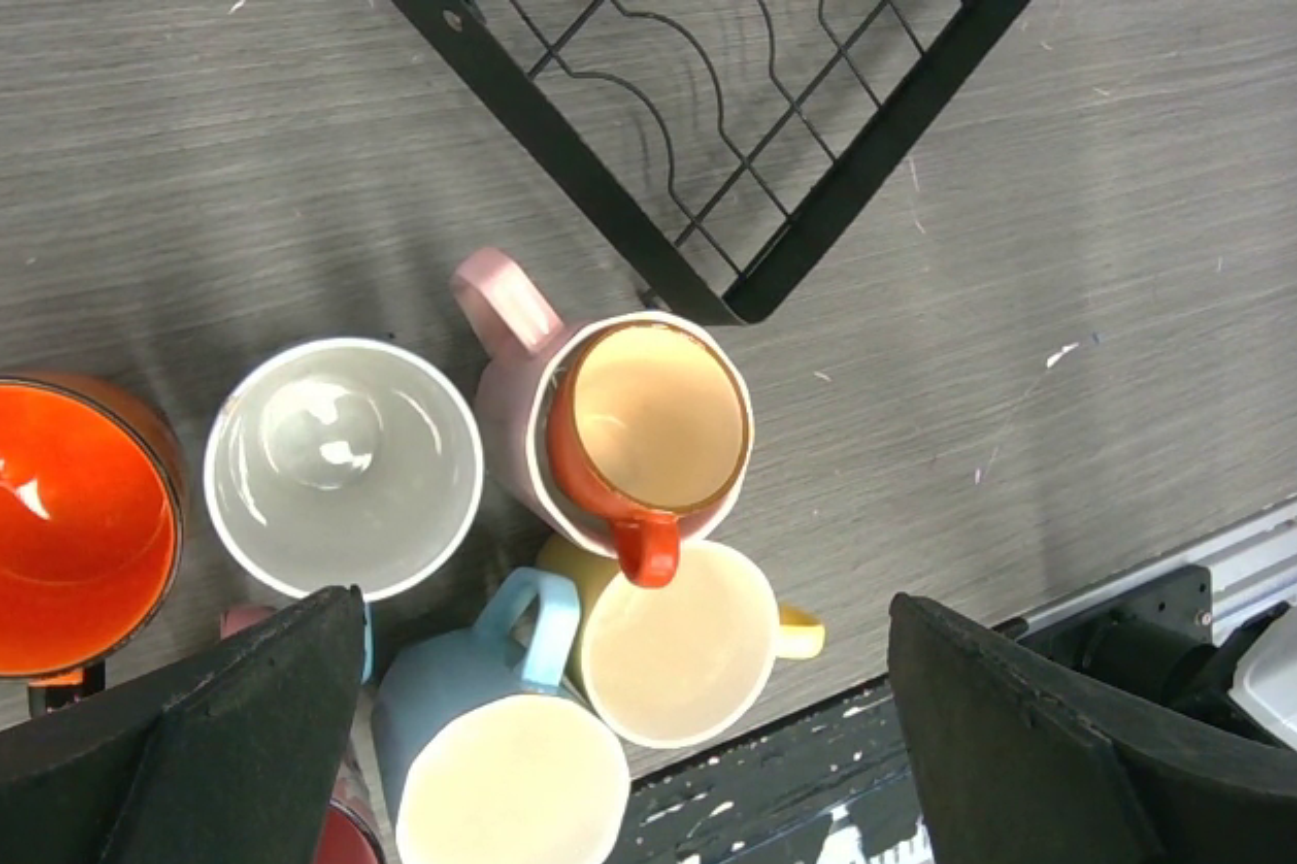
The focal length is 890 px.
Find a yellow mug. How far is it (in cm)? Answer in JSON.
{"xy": [679, 644], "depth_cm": 33.3}
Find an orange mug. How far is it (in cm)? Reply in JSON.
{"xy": [648, 413], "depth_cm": 28.6}
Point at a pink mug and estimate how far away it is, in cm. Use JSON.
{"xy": [526, 339], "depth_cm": 28.8}
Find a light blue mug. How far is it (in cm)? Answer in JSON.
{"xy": [502, 761], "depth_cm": 29.9}
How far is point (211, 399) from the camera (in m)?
0.343
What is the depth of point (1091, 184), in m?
0.505
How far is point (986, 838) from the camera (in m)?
0.107
